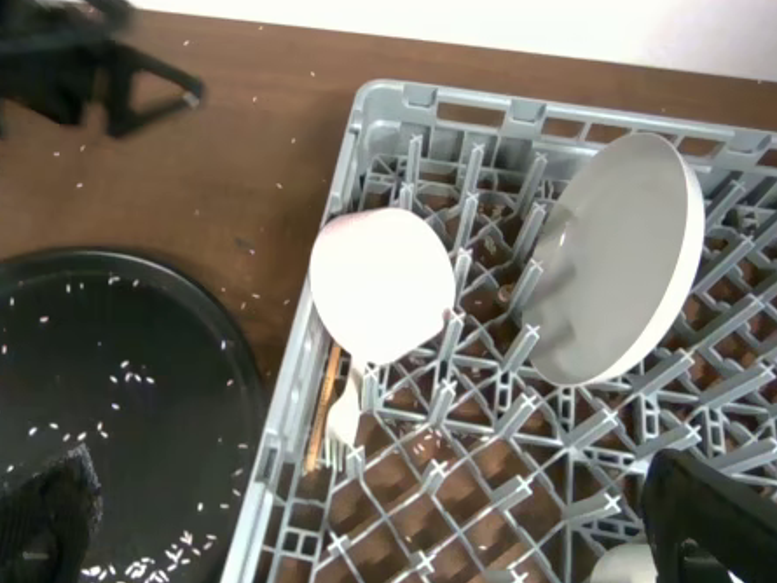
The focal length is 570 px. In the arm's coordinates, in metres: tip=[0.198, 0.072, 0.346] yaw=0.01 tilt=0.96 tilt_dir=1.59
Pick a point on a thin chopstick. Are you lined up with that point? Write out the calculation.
Thin chopstick: pixel (325, 398)
Where the gripper would land if lowered vertically: (366, 569)
Gap right in the picture ≈ -0.033 m
Gap up in the picture ≈ 0.120 m
Picture right, in the arm's axes = (cos(yaw), sin(yaw)) = (cos(0.01), sin(0.01)) = (1.000, 0.010)
Picture up, in the arm's axes = (-sin(yaw), cos(yaw)) = (-0.010, 1.000)
Move = gap right × picture right + gap up × picture up = -0.033 × (1.000, 0.010) + 0.120 × (-0.010, 1.000) = (-0.034, 0.120) m
Target = tip + move = (0.198, 0.072) + (-0.034, 0.120) = (0.164, 0.192) m
Length of the move = √((-0.034)² + 0.120²) = 0.125 m
Lined up (within 0.02 m)? 0.125 ≥ 0.02, so no
